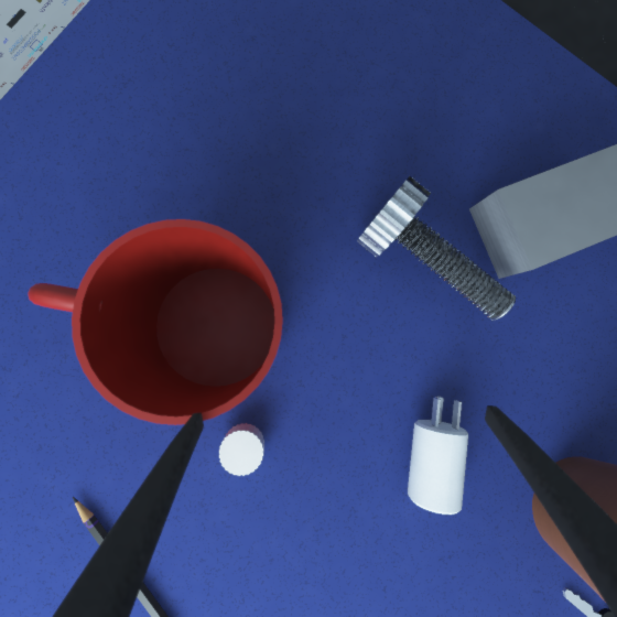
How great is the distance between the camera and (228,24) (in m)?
0.250

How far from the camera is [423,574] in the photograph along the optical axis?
0.763 feet

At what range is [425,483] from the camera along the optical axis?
8.26 inches

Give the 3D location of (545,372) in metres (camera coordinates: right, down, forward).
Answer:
(0.159, 0.043, 0.249)

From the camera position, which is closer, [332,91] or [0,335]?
[0,335]

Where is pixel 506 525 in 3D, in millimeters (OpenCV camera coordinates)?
(127, 139, 239)

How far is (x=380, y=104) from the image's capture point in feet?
0.836

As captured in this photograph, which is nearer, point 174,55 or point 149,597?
point 149,597

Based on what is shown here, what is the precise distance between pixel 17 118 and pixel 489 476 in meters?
0.377

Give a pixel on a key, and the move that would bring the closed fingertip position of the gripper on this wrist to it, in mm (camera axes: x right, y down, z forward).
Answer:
[585, 605], offset (163, 148, 99)

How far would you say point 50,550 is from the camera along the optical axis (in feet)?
0.711

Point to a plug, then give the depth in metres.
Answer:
[439,462], 0.208 metres

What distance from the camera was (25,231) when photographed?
0.753 feet

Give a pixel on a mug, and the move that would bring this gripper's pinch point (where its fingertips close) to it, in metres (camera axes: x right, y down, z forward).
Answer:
(173, 321), offset (-0.096, -0.032, 0.091)

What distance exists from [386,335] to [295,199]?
0.107 metres

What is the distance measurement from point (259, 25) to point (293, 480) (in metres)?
0.299

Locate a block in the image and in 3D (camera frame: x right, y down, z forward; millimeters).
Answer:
(550, 214), at (144, -56, 222)

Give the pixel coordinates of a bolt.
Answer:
(434,250)

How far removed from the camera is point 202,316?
0.755 ft

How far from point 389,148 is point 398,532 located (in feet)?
0.819

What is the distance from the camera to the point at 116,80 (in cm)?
24.1

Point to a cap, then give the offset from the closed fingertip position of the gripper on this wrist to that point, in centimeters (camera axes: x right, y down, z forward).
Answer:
(241, 450), offset (-5.1, 4.1, 7.4)
